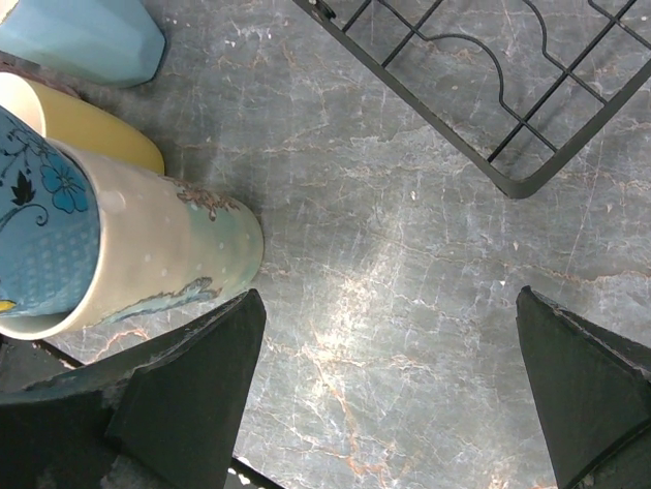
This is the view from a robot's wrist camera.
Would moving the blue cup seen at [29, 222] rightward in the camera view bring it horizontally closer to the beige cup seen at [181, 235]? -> yes
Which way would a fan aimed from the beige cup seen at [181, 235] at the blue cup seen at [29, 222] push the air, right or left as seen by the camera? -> left
